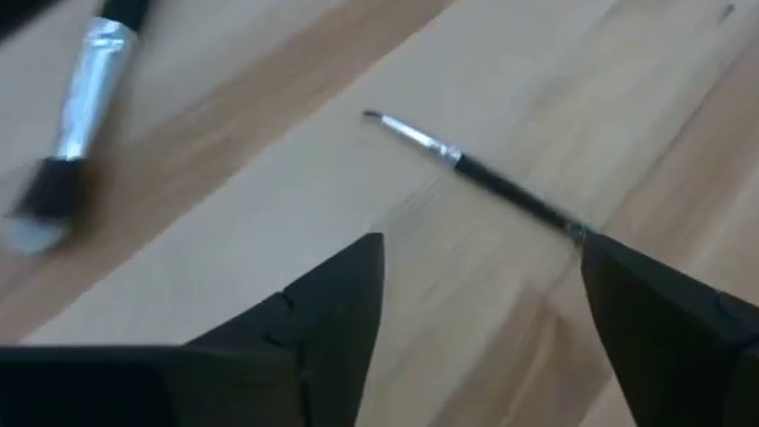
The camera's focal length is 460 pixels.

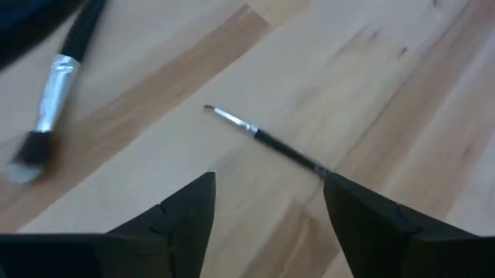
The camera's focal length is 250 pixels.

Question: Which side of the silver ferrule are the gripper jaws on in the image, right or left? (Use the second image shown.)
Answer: Right.

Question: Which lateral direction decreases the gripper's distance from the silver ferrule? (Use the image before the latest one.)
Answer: Left.

